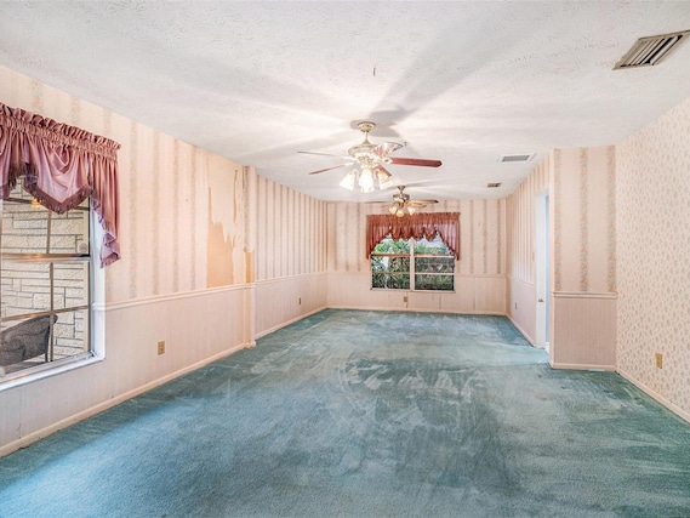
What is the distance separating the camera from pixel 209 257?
428cm

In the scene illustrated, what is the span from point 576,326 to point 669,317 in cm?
106

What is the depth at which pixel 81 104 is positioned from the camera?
2.87 metres

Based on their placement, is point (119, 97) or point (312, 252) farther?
point (312, 252)

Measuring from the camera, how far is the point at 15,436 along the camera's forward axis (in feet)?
7.92

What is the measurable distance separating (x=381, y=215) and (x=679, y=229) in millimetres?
5776

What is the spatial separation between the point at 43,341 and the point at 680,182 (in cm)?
497

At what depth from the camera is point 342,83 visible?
2.49m

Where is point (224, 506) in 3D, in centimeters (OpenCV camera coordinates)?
(-59, 122, 183)

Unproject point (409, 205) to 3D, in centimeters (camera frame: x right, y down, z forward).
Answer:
(112, -92, 626)

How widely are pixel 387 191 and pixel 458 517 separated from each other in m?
5.60

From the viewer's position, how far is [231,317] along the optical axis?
4630mm

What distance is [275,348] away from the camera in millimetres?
4820

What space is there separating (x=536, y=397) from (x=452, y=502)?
1729 mm

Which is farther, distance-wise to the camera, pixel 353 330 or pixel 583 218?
pixel 353 330

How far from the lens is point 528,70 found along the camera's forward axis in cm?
230

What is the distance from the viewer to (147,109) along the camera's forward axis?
3.02 meters

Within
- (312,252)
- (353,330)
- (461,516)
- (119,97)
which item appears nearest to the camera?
(461,516)

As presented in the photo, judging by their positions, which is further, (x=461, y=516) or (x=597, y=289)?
(x=597, y=289)

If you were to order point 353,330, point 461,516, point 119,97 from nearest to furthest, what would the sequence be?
point 461,516
point 119,97
point 353,330

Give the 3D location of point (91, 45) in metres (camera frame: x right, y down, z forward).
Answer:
(-1.44, -1.22, 2.14)

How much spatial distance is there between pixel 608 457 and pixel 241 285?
13.4 ft

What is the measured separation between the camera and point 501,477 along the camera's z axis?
201 centimetres
